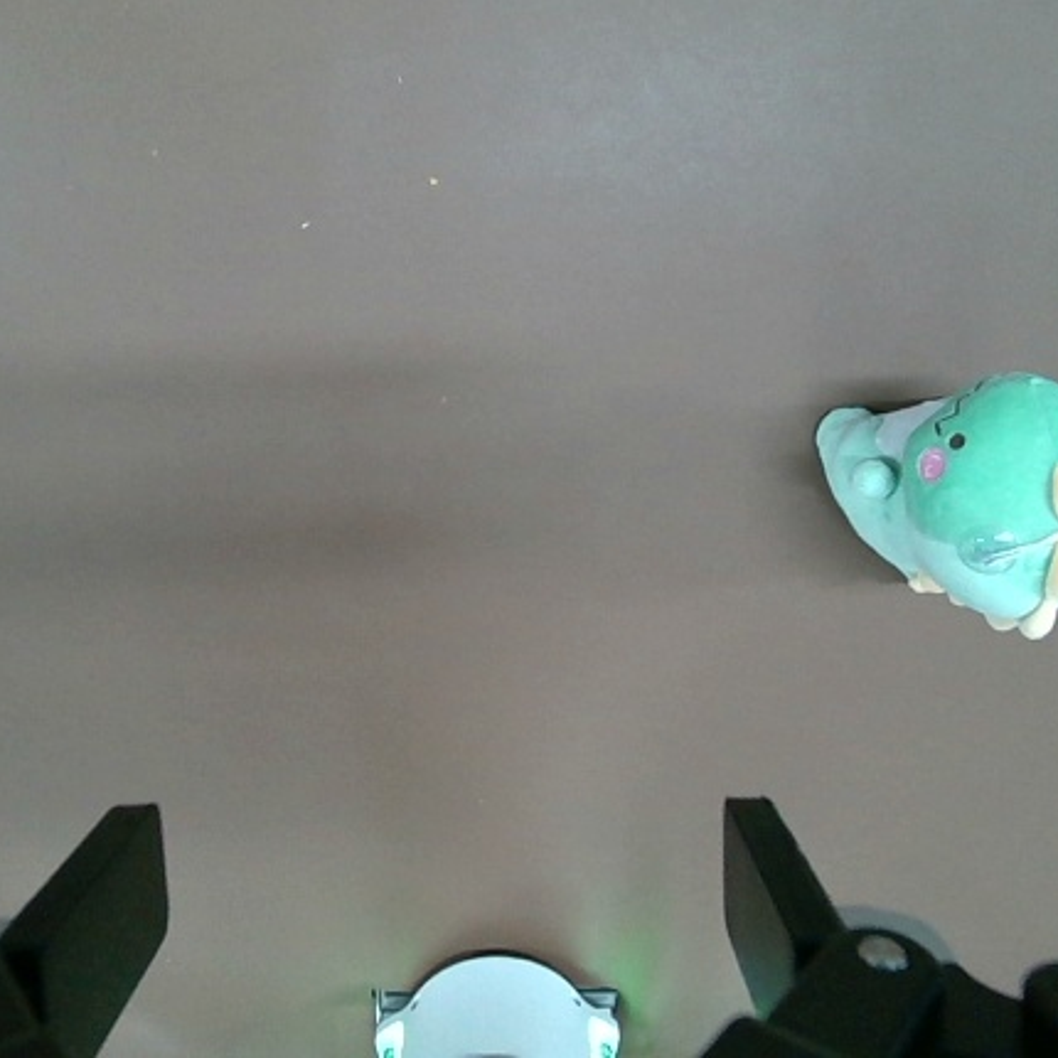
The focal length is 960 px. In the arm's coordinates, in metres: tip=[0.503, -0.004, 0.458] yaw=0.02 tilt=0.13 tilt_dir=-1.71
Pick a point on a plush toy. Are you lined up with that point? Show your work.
Plush toy: at (990, 490)
Where the gripper would land: (498, 388)
Gap right in the image: about 0.240 m
Gap up in the image: about -0.026 m
Image right, in the arm's axes = (cos(yaw), sin(yaw)) = (cos(0.02), sin(0.02)) = (1.000, 0.020)
Image up, in the arm's axes = (-sin(yaw), cos(yaw)) = (-0.020, 1.000)
Move = gap right * image right + gap up * image up = 0.240 * (1.000, 0.020) + (-0.026) * (-0.020, 1.000) = (0.241, -0.021) m
Target = tip + move = (0.503, -0.004) + (0.241, -0.021) = (0.744, -0.025) m
Length of the move = sqrt(0.241^2 + (-0.021)^2) = 0.242 m
Lined up (within 0.02 m)? 0.242 >= 0.02, so no
